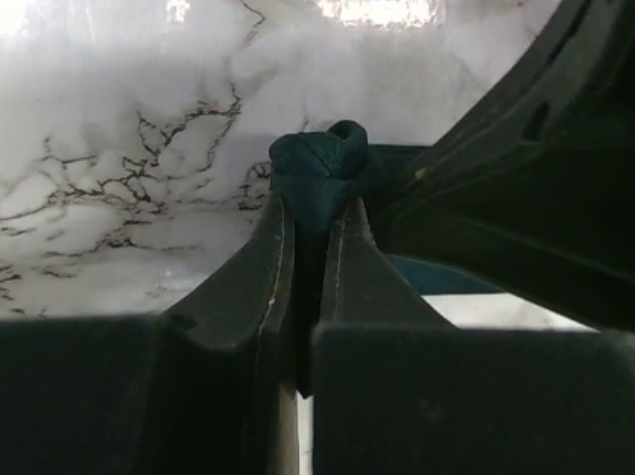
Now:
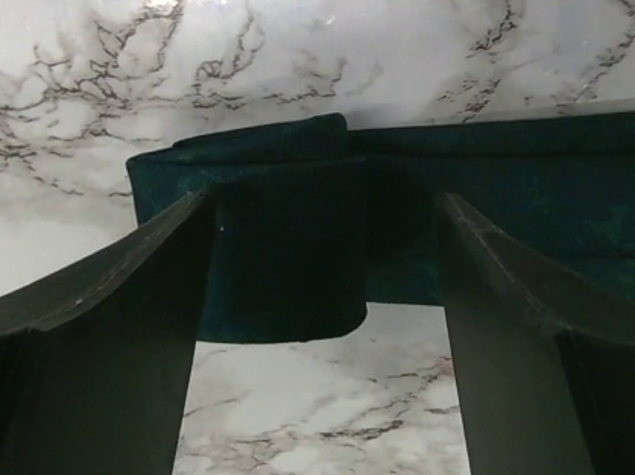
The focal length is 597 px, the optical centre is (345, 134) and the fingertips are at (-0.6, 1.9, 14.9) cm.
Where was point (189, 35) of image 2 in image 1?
[244, 134]
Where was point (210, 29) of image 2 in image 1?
[266, 129]
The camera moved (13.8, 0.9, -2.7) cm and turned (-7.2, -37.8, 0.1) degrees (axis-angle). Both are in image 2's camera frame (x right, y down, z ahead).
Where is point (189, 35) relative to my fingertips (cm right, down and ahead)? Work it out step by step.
Same point in image 1: (244, 134)
Lens distortion: small
With the camera's turn undone = (244, 134) rotated by (7.2, 37.8, -0.1) degrees = (667, 51)
Parallax in x = 667 - 189 = 478 px
Pixels from centre = 667 - 345 = 322 px
Depth = (focal length * move right - pixels from centre * move ahead) / parallax = (597 * 13.8 - 322 * (-2.7)) / 478 = (8238.6 - (-869.4)) / 478 = 9108 / 478 = 19.1 cm
Right of the camera = (x - centre x) * depth / focal length = (189 - 345) * 19.1 / 597 = -5.0 cm
Down from the camera = (y - centre y) * depth / focal length = (35 - 134) * 19.1 / 597 = -3.2 cm
From the fingertips = (right, down, depth) - fingertips = (-5.0, -3.2, 19.1) - (-0.6, 1.9, 14.9) = (-4.4, -5.1, 4.2) cm
Between the fingers? no
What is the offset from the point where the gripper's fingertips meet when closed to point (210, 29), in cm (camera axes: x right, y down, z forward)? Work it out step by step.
Same point in image 1: (266, 129)
Lens distortion: small
With the camera's turn undone = (266, 129) rotated by (7.2, 37.8, -0.1) degrees = (695, 44)
Parallax in x = 695 - 210 = 485 px
Pixels from centre = 695 - 345 = 350 px
Depth = (focal length * move right - pixels from centre * move ahead) / parallax = (597 * 13.8 - 350 * (-2.7)) / 485 = (8238.6 - (-945)) / 485 = 9183.6 / 485 = 18.9 cm
Right of the camera = (x - centre x) * depth / focal length = (210 - 345) * 18.9 / 597 = -4.3 cm
Down from the camera = (y - centre y) * depth / focal length = (29 - 134) * 18.9 / 597 = -3.3 cm
From the fingertips = (right, down, depth) - fingertips = (-4.3, -3.3, 18.9) - (-0.6, 1.9, 14.9) = (-3.7, -5.2, 4.0) cm
Between the fingers? no
